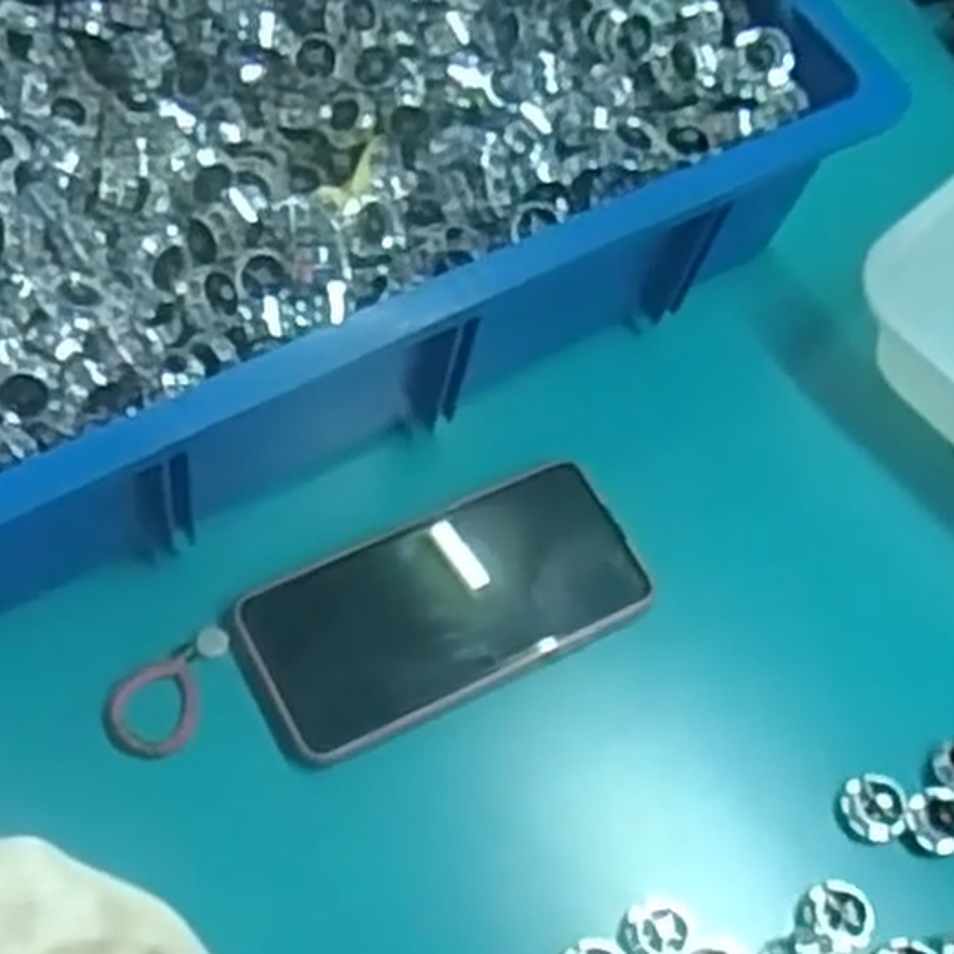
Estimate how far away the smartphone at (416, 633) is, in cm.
55.5
